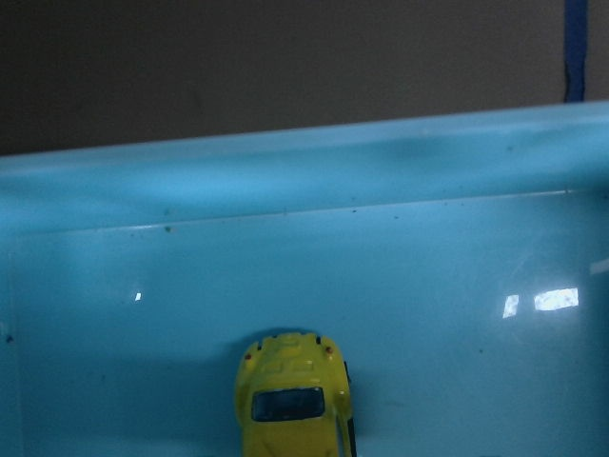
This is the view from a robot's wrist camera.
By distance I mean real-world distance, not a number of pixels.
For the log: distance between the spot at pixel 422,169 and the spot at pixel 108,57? 0.160 meters
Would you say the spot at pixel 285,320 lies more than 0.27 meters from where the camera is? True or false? false
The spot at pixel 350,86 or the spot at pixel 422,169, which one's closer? the spot at pixel 422,169
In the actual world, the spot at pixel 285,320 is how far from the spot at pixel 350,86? 0.109 meters
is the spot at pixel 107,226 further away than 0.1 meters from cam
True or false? true
